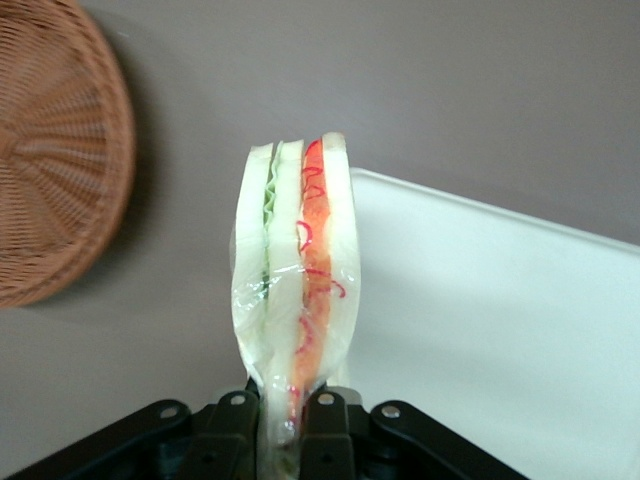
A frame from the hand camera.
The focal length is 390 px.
sensor-to-point at (599,267) distance	13.8 inches
estimated depth of the point at (128,263)	14.9 inches
the point at (121,67) depth (from camera)	13.9 inches
